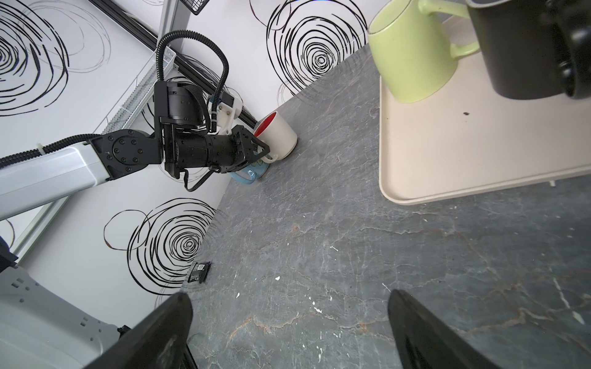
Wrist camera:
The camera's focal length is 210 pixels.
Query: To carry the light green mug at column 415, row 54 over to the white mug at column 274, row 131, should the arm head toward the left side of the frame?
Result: Yes.
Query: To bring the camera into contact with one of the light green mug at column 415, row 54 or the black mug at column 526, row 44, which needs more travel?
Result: The light green mug.
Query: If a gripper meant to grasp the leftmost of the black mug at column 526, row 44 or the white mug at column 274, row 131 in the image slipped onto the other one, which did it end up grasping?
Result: The black mug.
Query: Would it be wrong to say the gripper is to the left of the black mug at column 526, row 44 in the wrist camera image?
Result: No.
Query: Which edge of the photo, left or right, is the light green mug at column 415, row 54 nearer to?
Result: Right.
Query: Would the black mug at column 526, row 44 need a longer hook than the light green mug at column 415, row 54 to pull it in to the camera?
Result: No.
